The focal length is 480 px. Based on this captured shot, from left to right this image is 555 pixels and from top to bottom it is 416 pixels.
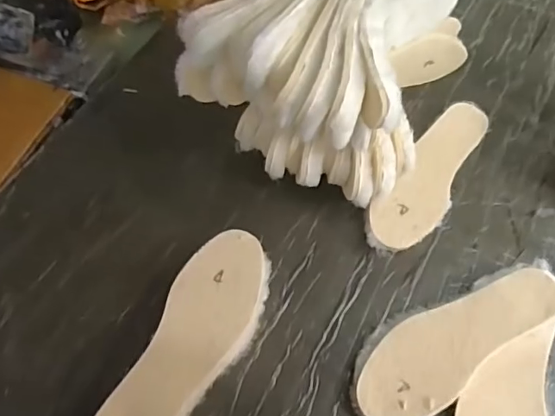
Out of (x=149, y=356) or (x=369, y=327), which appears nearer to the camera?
(x=149, y=356)

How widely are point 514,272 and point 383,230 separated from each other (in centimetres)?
15.7

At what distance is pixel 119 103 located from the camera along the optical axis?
0.71 m

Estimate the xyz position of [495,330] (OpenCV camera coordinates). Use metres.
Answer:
(0.236, 0.133, 0.515)

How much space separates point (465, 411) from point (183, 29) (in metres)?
0.48

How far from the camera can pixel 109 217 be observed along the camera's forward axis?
0.62 meters

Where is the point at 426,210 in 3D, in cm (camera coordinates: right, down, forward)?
(18.8, 0.3, 60.2)

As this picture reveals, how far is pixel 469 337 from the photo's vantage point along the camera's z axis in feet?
1.70

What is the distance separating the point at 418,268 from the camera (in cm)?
58.6

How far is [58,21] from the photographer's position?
0.71m

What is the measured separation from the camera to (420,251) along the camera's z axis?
595 millimetres

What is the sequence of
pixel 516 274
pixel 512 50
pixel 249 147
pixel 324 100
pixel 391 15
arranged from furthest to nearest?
pixel 512 50 > pixel 249 147 > pixel 516 274 > pixel 391 15 > pixel 324 100

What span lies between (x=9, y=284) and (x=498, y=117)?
2.217ft

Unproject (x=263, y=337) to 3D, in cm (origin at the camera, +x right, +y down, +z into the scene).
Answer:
(-1.5, 14.6, 55.2)

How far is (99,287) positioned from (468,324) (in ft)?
1.39

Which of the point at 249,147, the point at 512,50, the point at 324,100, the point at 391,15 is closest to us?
the point at 324,100

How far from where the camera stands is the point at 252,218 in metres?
0.63

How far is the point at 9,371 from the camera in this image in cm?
53.5

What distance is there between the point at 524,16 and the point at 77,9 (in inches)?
27.93

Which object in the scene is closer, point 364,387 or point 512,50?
point 364,387

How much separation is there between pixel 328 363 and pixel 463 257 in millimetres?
212

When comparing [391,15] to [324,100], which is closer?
[324,100]

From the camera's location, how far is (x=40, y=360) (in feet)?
1.76
